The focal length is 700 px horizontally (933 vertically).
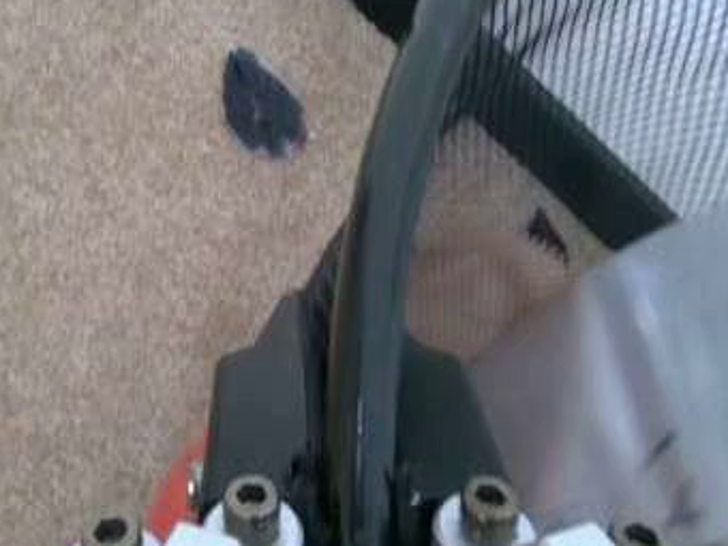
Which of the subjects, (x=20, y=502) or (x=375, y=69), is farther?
(x=375, y=69)

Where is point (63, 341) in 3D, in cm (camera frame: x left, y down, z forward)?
(15.6, 2.6, 34.3)

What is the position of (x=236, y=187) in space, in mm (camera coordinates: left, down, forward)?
(78, -39, 423)

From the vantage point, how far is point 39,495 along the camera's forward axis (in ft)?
1.042

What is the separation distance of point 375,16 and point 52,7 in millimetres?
220

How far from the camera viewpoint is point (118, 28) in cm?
40.9

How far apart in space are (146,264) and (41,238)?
5.7 cm

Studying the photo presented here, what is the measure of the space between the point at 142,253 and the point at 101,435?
0.081 meters

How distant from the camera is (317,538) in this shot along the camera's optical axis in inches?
3.69

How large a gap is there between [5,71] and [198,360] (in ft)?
0.525

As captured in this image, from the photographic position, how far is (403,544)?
94 mm

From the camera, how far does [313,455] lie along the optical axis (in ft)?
0.329

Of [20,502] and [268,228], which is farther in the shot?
[268,228]

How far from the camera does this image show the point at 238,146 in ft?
1.413

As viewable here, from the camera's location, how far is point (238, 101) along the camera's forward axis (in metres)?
0.438

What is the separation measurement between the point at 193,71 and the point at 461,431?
36.3 cm

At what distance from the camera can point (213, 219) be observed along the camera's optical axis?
0.409 m

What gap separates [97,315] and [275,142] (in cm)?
14.5

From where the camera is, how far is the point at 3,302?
0.332m

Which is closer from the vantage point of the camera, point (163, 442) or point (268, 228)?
point (163, 442)

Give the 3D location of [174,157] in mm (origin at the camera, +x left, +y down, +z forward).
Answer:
(113, -51, 406)
